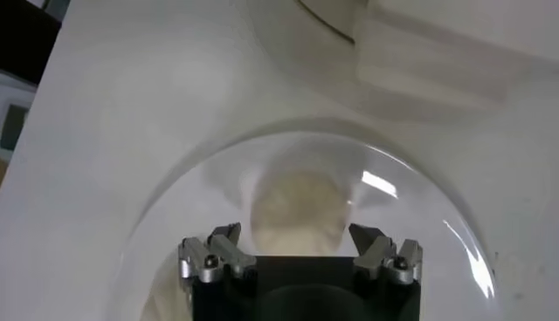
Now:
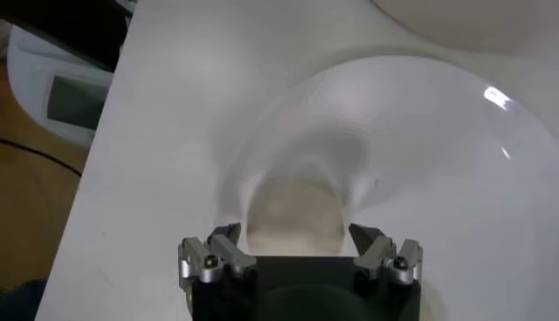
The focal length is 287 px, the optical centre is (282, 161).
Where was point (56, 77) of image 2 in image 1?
[11, 105]
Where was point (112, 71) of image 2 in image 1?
hidden
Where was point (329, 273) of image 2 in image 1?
on the gripper
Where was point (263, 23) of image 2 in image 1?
[177, 90]
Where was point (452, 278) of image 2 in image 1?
out of view
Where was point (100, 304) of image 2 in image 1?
out of view
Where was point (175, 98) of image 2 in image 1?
[82, 169]
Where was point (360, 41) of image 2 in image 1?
[276, 109]
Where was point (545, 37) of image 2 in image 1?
[459, 106]
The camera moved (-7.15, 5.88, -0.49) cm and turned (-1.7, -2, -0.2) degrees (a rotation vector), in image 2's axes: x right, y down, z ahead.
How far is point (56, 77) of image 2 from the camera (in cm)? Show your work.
In image 1: (11, 105)
Lens distortion: small
With the camera's turn undone = (11, 105) rotated by (1.7, 2, 0.2) degrees = (28, 97)
Parallax in x = 28 - 56 = -28 px
Pixels from centre = 28 - 282 = -254 px
Depth = (focal length * move right - pixels from centre * move ahead) / parallax = (287 * (-7.15) - (-254) * (-0.49)) / (-28) = (-2052.05 - 124.46) / (-28) = -2176.51 / (-28) = 77.7 cm
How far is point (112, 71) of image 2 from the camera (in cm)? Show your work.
In image 1: hidden, so can't triangulate
Depth ~ 77.3 cm
